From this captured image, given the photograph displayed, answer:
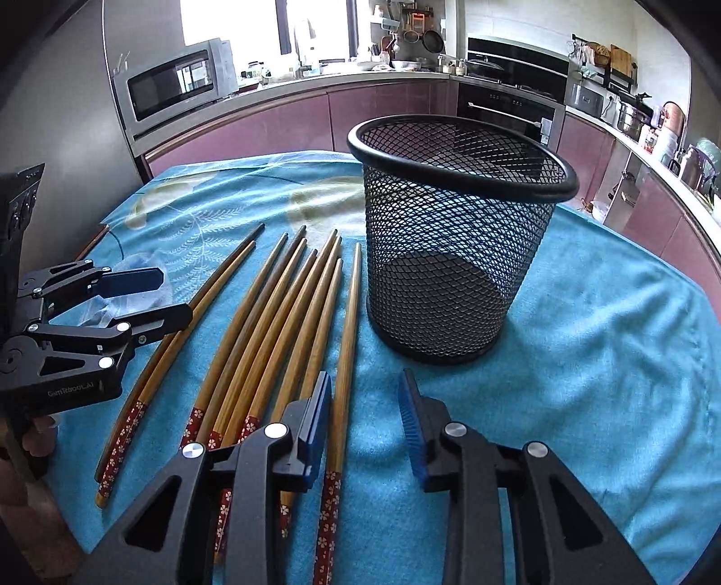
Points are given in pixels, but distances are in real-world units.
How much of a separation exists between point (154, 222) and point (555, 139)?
2255 millimetres

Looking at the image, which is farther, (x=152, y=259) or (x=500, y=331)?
(x=152, y=259)

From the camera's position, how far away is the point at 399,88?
1.14 meters

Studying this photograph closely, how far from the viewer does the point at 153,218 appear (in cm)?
25.8

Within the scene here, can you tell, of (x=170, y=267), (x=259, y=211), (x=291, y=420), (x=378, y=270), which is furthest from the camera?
(x=259, y=211)

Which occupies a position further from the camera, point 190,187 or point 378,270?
point 190,187

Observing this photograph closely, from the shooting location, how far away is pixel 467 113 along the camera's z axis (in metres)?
1.62

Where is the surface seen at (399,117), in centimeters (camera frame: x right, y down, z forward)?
(1.7, -9.2, 10.7)

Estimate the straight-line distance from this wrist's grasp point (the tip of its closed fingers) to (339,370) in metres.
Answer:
0.01

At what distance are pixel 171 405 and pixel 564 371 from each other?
221mm

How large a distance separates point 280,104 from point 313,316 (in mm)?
905

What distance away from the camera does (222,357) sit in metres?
0.14

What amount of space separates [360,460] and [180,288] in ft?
0.58

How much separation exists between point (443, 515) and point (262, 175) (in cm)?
34.4

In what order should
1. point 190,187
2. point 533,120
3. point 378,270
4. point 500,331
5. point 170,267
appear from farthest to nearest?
1. point 533,120
2. point 190,187
3. point 170,267
4. point 500,331
5. point 378,270

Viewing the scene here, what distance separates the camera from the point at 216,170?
318 mm

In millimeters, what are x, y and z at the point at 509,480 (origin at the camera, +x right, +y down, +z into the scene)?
(43, 49, 61)

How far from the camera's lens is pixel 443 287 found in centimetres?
9.7

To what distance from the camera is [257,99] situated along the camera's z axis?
0.62 metres

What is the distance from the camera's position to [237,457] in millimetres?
63

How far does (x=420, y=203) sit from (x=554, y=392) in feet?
0.39

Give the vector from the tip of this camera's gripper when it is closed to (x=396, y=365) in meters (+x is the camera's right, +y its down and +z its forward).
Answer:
(0.016, -0.010, 0.005)

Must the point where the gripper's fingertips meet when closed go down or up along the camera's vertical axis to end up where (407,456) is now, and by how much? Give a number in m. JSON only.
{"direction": "down", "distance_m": 0.025}

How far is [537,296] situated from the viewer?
6.11 inches

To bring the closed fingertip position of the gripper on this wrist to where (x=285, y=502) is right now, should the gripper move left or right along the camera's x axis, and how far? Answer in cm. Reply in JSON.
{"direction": "left", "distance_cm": 3.2}

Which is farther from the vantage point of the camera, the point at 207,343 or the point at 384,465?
the point at 207,343

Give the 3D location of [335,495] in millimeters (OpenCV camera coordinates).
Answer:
(-11, 75, 94)
